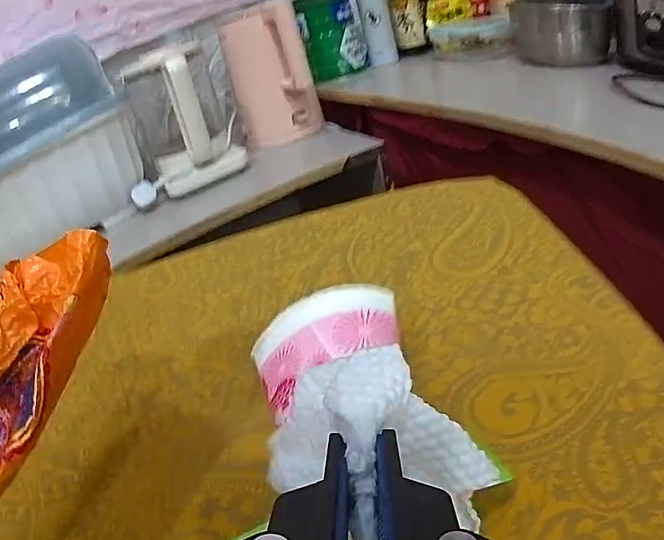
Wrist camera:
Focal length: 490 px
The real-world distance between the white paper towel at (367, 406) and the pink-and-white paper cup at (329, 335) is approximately 13.8cm.
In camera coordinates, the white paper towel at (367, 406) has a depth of 12.0cm.
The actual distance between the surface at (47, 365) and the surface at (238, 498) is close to 12.1cm.
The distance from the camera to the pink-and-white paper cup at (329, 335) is 25.7cm.
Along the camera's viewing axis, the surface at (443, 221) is 41.4cm out.
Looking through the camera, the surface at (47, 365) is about 16.4cm away.
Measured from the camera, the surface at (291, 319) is 27.8cm away.
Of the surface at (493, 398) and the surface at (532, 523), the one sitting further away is the surface at (493, 398).
